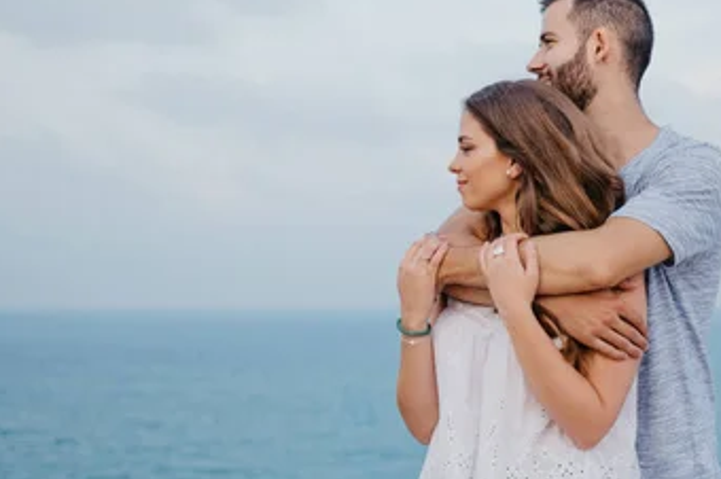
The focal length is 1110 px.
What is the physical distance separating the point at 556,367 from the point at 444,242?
1.47ft

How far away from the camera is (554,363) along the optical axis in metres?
2.16

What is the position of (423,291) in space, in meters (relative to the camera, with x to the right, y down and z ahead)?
(0.14, 0.11, 2.40)

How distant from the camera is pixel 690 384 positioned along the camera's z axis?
245 cm

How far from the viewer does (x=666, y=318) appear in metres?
2.48

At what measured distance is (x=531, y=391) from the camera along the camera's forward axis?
2.30 metres

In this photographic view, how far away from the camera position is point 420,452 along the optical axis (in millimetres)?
61463

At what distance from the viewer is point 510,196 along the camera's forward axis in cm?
245

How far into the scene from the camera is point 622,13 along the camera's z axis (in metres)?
2.74

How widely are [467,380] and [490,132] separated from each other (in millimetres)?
535

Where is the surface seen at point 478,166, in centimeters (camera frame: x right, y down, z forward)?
(25, -16, 239)

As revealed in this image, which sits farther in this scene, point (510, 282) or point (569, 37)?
point (569, 37)

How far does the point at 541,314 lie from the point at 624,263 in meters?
0.21

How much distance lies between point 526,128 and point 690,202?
0.40 m

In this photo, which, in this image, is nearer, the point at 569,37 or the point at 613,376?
the point at 613,376

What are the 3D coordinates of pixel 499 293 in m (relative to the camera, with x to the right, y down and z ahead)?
(0.28, 0.11, 2.23)

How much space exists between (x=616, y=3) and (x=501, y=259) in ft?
2.86

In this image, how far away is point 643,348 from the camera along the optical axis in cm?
231

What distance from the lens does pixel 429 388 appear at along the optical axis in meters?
2.42

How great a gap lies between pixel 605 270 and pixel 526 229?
10.9 inches
